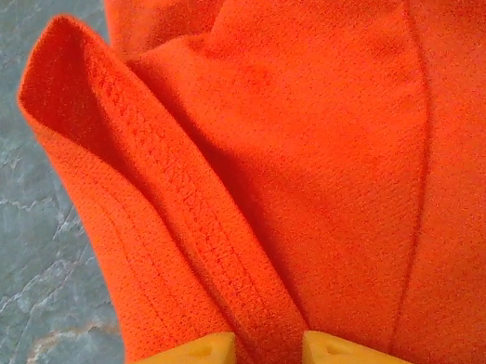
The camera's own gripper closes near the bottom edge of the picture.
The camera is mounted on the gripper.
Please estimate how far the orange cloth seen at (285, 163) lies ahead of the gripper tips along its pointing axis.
2.5 cm.
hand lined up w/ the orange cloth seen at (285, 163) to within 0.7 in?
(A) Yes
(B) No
(B)
